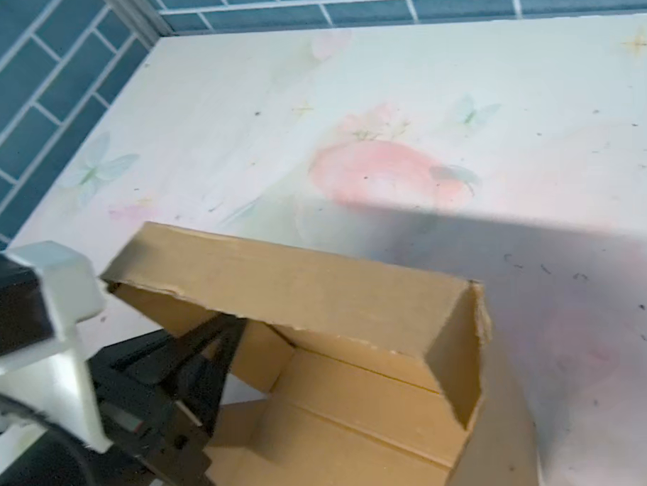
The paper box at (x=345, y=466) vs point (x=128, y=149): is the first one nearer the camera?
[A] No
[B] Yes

[B] Yes

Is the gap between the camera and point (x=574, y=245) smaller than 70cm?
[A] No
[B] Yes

[B] Yes

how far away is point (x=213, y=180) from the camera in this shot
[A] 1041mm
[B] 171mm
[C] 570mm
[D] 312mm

[C] 570mm

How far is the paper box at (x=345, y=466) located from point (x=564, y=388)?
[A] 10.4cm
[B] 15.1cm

[B] 15.1cm

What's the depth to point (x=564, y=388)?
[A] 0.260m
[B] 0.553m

[A] 0.260m

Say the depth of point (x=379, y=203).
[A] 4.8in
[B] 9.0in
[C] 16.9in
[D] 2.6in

[C] 16.9in

